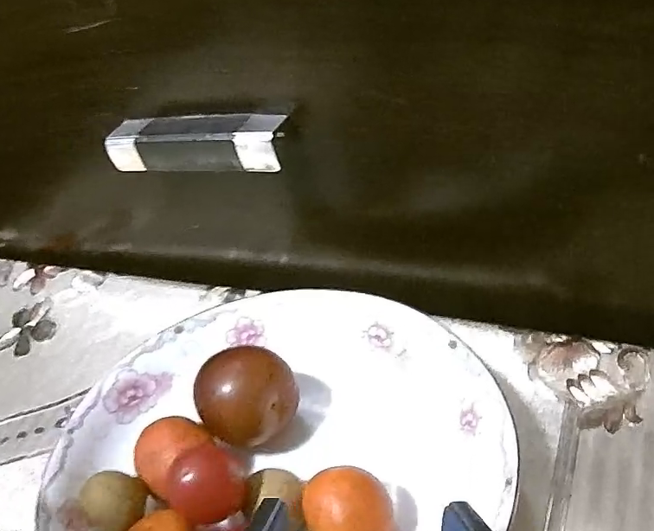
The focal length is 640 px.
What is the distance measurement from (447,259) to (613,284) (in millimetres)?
76

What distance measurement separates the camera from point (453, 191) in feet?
0.87

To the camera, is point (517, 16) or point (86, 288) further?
point (86, 288)

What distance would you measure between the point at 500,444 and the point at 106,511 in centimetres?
14.2

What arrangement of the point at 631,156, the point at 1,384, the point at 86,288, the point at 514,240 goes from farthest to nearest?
the point at 86,288 → the point at 1,384 → the point at 514,240 → the point at 631,156

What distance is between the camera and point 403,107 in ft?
0.82

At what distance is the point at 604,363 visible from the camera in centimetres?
25.8

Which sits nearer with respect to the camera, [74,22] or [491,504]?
[491,504]

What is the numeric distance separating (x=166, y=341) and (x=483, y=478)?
152 millimetres

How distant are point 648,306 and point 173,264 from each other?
250mm

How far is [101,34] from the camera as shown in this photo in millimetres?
274

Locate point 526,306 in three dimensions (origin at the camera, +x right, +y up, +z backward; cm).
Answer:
(9.2, -1.8, -28.8)

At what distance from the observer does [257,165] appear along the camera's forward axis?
0.891 ft

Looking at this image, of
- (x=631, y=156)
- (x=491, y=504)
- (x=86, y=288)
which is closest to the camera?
(x=491, y=504)

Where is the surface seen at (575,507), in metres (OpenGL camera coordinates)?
(0.092, -0.088, -0.213)

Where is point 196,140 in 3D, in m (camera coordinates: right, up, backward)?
(-0.057, 0.055, -0.273)

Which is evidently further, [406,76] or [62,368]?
[62,368]

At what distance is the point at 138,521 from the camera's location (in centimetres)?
20.7

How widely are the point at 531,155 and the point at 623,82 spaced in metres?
0.05

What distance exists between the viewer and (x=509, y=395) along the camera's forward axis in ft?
0.84

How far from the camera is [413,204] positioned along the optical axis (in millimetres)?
278

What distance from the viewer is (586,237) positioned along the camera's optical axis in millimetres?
255
